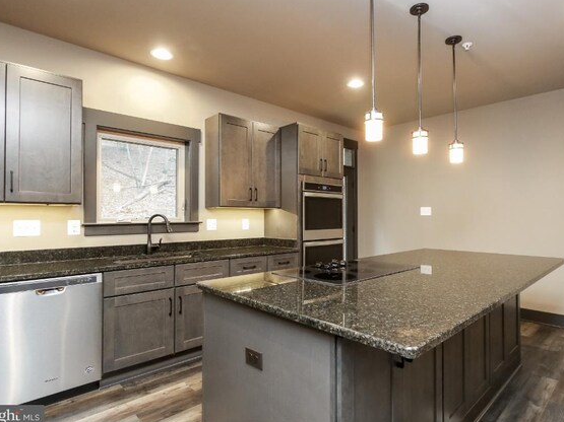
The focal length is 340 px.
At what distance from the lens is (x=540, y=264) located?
7.21 feet

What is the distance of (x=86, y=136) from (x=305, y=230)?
2.12 metres

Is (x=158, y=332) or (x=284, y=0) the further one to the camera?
(x=158, y=332)

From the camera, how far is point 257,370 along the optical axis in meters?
1.42

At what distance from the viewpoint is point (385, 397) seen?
1.26 meters

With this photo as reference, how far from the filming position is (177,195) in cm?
338

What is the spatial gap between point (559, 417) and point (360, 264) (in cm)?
149

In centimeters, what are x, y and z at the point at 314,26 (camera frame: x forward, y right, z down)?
(236, 23, -129)

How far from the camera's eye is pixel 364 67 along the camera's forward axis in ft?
9.75

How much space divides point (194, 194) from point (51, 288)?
1.49 m

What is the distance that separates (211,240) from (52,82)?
5.99 ft

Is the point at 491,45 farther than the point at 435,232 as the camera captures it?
No

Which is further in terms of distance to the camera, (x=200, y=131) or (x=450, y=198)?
(x=450, y=198)

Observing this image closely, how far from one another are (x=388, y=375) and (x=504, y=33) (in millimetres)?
2526

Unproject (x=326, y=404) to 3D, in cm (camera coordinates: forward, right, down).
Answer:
(112, 15, 65)

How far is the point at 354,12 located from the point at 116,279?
2.42 metres

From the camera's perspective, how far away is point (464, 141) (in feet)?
13.8

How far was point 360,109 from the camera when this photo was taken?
4157 millimetres

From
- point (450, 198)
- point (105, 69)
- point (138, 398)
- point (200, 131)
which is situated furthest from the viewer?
point (450, 198)

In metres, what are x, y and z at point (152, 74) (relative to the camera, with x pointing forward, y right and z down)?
(3.13, -1.17, -1.24)

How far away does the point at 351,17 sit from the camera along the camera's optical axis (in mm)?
2237

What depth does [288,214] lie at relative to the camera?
364 cm

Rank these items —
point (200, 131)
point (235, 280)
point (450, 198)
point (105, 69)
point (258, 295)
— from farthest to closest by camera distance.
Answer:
point (450, 198) → point (200, 131) → point (105, 69) → point (235, 280) → point (258, 295)
